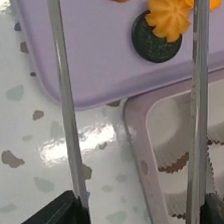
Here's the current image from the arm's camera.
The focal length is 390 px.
Measure the straight-line distance from the spot at (174, 176) to the spot at (87, 180). Use inches. A rough figure will do. Tell me briefly.
About 3 inches, straight-line.
Measure the straight-line distance from the spot at (120, 206) to the spot at (83, 23). Use inches. A rough figure will do. Tell me briefly.
About 7 inches, straight-line.
Measure the straight-line distance from the spot at (168, 163) to the spot at (172, 28). Use inches. A rough figure will do. Tell me briefly.
About 5 inches, straight-line.
What's the z-distance of the spot at (168, 163) from the camera in inches? A rough figure will do. Tell me briefly.
14 inches, roughly.
What depth would a depth sensor at the camera report for the spot at (172, 28) in inches? A rough figure will do. Tell me briefly.
Around 13 inches.
For this image, determine the depth of the spot at (174, 176). Use inches. A rough figure will do. Tell me briefly.
Somewhere near 14 inches.
In this picture, how far from the camera is the spot at (120, 206) in inches? A rough figure will do. Answer in a sentence.
The camera is 15 inches from the spot at (120, 206).
